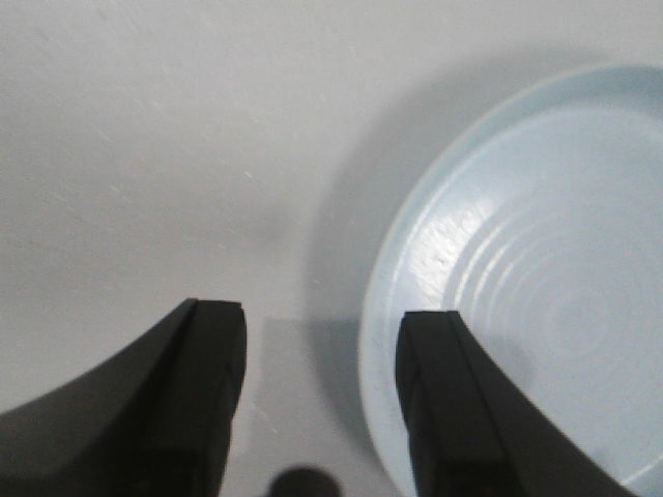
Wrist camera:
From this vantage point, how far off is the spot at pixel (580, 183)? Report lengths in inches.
7.5 in
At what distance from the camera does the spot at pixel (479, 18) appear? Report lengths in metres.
0.171 m
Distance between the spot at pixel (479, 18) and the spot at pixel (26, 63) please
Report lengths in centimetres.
14.2 cm
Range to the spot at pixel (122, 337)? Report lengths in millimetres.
172 mm
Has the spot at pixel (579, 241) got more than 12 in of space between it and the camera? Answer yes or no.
no
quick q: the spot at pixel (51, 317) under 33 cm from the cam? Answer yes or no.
yes
